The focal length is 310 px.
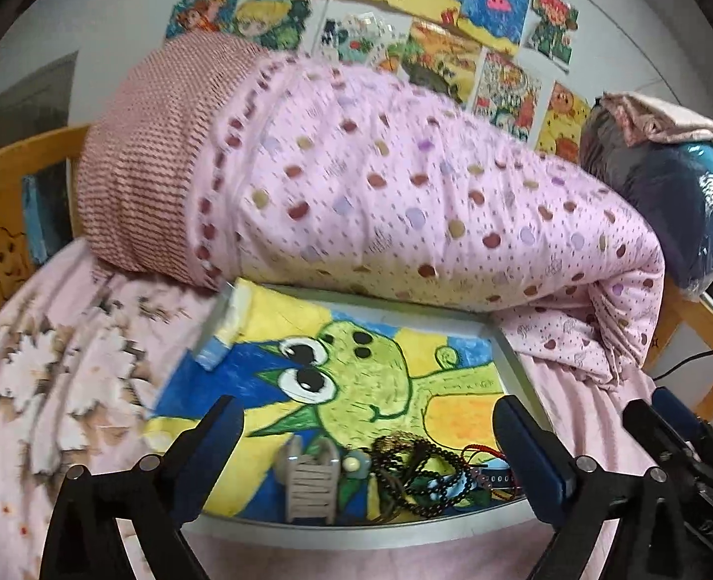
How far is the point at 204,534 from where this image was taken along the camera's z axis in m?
0.14

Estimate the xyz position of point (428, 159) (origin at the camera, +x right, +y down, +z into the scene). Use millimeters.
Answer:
(75, -139, 296)

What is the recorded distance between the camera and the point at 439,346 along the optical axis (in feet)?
1.19

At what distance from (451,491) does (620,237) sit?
34.8 centimetres

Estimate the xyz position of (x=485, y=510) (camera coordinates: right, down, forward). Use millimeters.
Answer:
(98, 167, 173)

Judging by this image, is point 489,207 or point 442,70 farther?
point 442,70

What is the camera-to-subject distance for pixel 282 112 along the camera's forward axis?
0.30m

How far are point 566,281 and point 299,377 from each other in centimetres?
31.8

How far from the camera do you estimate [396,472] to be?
0.678 ft

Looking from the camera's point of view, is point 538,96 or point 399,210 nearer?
point 399,210

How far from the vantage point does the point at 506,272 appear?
0.29 meters

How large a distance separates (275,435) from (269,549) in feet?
0.32

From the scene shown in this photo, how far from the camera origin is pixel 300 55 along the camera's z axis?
36.9 centimetres

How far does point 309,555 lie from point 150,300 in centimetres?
33.3

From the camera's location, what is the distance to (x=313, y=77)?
1.075 feet

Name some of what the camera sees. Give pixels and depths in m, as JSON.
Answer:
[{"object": "rolled pink dotted quilt", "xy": [389, 201], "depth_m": 0.276}, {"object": "small blue-white box", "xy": [220, 345], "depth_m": 0.276}, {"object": "small grey jewelry stand", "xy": [309, 484], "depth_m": 0.157}, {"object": "framed frog painting", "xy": [364, 374], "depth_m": 0.304}]

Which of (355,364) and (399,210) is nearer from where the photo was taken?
(399,210)

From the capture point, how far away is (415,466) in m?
0.21
